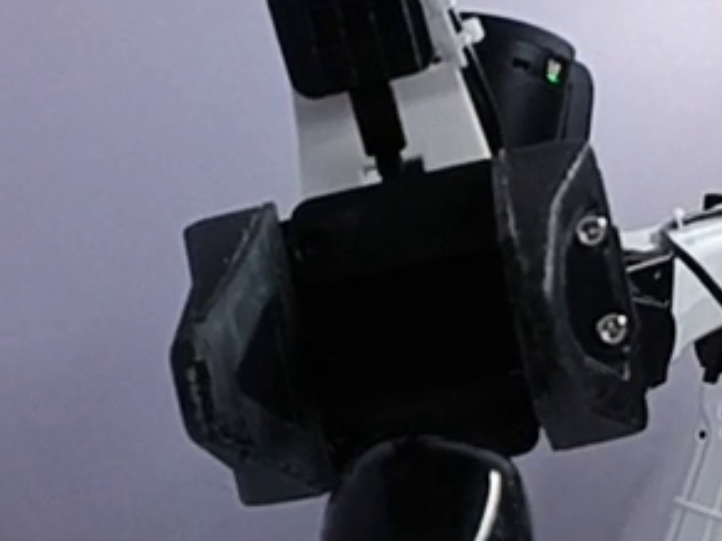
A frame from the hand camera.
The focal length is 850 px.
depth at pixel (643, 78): 70.8 cm
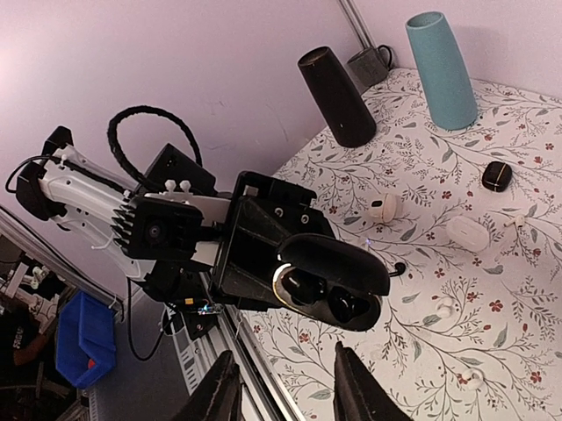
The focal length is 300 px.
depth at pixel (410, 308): 35.6 cm
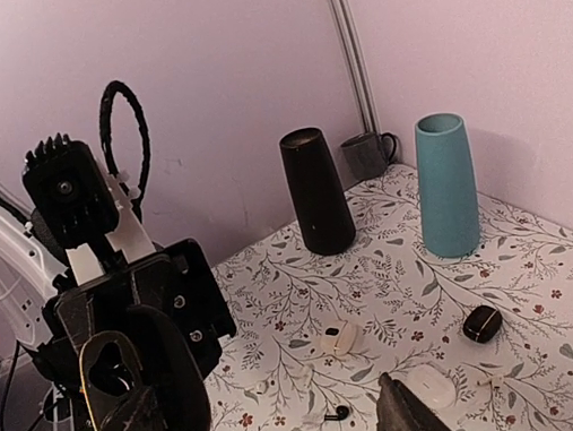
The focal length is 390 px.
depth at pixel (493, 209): 63.8 cm
